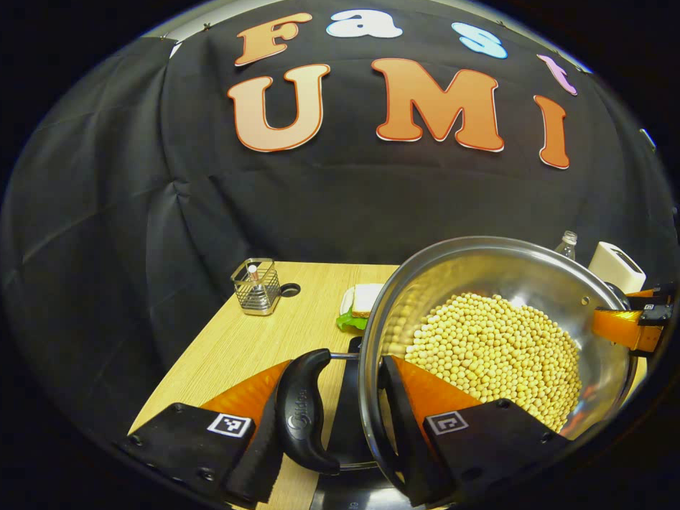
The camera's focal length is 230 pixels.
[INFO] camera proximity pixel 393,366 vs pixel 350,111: pixel 393,366
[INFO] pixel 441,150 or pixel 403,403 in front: pixel 403,403
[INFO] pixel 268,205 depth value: 62.0 cm
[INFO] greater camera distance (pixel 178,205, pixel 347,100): pixel 178,205
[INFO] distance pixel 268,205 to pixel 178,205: 31.7 cm
